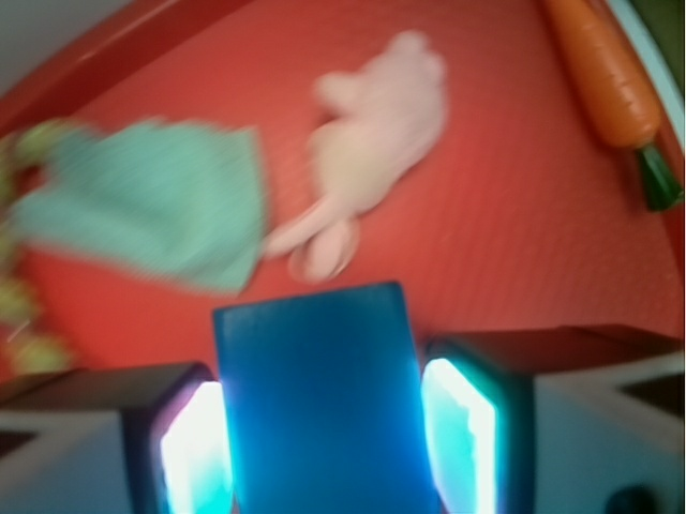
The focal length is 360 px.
I'm curious how long the pale teal cloth at (155, 198) is. Roughly is fine.

Somewhere around 0.08 meters.

how wide would u say the pale teal cloth at (155, 198) is
Roughly is fine.

About 0.06 meters, judging by the image.

Checking: how far is the red textured plastic tray at (520, 229) from the pale teal cloth at (155, 198)? Roughly is fine.

Around 0.16 meters.

